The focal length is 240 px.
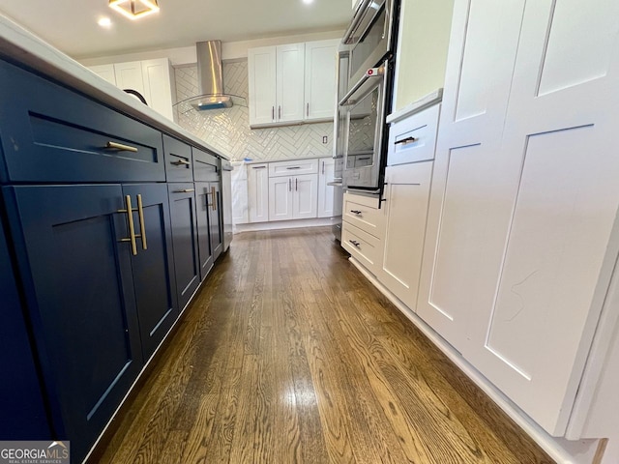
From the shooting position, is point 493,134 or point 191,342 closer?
point 493,134

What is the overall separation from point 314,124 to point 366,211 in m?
2.43

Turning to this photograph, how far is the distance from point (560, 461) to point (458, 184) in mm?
782

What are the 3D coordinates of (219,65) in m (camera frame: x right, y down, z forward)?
(-1.25, -2.32, 3.38)

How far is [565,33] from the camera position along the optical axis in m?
0.54

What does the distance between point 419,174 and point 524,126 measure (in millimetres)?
459

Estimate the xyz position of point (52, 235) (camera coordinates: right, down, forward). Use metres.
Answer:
(-0.49, 0.01, 0.46)

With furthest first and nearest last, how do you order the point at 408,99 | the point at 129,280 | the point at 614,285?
the point at 408,99
the point at 129,280
the point at 614,285

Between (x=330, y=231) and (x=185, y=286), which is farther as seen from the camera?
(x=330, y=231)

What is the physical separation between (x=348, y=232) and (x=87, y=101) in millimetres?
1736

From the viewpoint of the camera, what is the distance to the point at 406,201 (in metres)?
1.18

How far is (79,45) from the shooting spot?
332 centimetres

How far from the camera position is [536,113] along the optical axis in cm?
60

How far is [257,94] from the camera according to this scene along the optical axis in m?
3.33

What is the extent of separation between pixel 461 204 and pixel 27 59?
1.12 m

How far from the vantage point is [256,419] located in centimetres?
72

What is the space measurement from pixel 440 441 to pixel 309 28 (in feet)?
13.6

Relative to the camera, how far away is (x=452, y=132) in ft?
2.90

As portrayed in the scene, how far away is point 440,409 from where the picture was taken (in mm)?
748

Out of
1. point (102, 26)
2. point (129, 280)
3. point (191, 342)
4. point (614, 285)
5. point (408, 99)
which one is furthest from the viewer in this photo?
point (102, 26)

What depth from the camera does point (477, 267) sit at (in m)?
0.78

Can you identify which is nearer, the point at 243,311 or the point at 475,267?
the point at 475,267

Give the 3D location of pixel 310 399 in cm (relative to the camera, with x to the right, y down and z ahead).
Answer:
(0, 54, 78)
